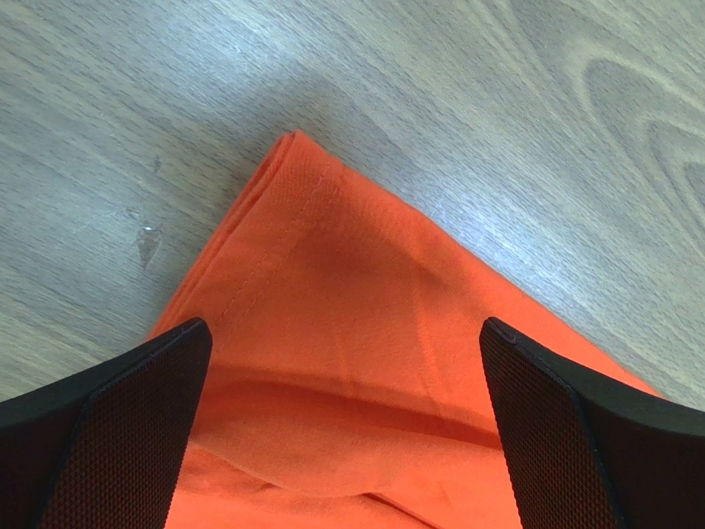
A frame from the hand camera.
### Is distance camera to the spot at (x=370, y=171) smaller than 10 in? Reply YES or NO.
YES

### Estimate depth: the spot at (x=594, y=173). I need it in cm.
Approximately 17.1 cm

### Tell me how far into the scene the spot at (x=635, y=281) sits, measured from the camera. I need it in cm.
Approximately 18.7 cm

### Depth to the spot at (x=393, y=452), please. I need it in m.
Approximately 0.185 m

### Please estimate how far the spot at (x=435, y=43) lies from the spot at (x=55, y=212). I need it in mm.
Approximately 128 mm

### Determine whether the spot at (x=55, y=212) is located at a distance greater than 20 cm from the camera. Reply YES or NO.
NO

